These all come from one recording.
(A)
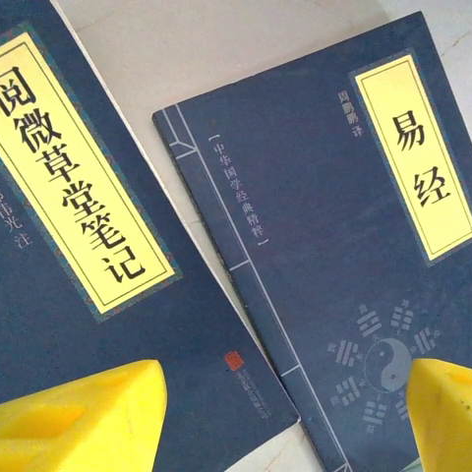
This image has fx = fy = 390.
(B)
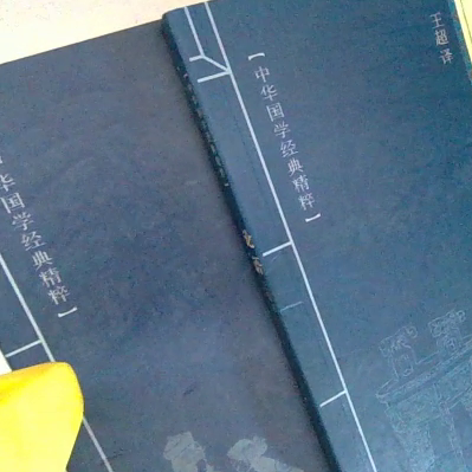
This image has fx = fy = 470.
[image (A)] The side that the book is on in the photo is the right.
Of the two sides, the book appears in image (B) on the right.
